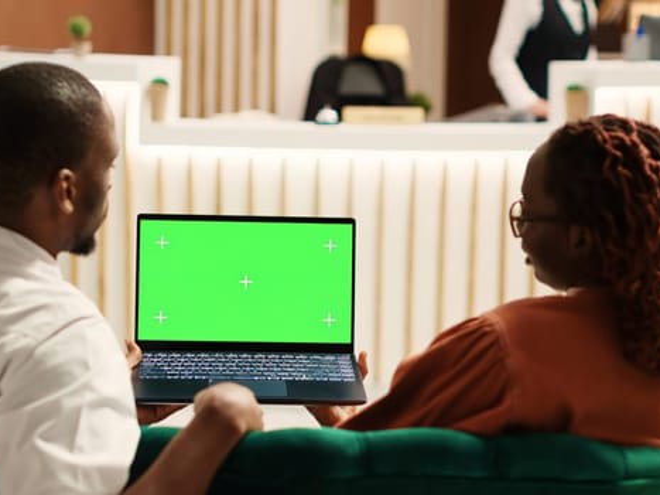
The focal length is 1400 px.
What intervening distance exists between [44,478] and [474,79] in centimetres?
949

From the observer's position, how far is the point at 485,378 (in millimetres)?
1595

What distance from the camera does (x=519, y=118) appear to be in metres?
5.08

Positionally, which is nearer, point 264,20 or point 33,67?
point 33,67

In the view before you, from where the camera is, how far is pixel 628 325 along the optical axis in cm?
162

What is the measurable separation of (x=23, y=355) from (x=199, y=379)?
90cm

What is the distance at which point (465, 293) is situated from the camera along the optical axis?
454cm

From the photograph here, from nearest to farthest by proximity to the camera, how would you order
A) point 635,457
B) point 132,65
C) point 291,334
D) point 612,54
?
point 635,457, point 291,334, point 132,65, point 612,54

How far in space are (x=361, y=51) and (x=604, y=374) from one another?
8172 millimetres

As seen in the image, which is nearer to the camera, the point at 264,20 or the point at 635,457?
the point at 635,457

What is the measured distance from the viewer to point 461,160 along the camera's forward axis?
174 inches

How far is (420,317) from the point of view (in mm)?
4549

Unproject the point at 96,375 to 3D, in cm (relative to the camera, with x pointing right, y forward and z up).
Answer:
(-23, 141, -13)

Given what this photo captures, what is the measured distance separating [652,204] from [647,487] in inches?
13.5

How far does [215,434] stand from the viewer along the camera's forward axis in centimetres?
140

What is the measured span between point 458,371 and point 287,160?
9.10ft

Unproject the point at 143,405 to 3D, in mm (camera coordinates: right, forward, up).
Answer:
(-292, 2191, -247)

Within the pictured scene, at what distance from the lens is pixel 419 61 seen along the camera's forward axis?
10301 mm

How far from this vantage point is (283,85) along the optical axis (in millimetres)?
7619

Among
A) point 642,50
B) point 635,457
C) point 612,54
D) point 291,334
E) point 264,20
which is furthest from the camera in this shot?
point 612,54

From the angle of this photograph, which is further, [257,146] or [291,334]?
[257,146]

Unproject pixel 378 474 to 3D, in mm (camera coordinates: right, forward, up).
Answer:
(49, 1425, -231)

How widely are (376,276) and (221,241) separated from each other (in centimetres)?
187
